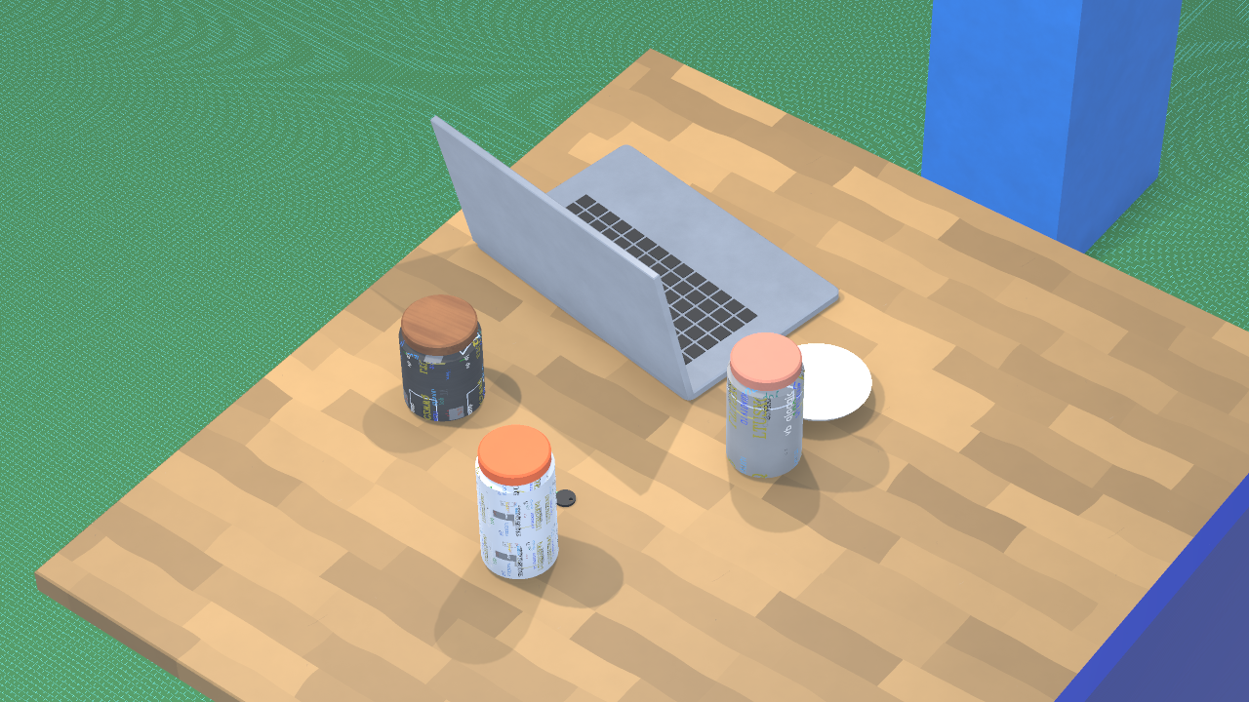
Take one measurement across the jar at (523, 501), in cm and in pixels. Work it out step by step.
True size ≈ 7.4 cm
Edges: (478, 503), (556, 500)
Size in the image = √((556 − 478)² + (503 − 500)²) = 78 px
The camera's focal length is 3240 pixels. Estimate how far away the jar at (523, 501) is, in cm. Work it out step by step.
Depth = focal length × true size / size in the image = 3240 × 7.4 / 78 = 307.4 cm
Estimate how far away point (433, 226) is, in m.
4.76
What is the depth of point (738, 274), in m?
3.42
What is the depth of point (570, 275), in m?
3.31
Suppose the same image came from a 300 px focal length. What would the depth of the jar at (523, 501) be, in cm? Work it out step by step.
Depth = focal length × true size / size in the image = 300 × 7.4 / 78 = 28.5 cm
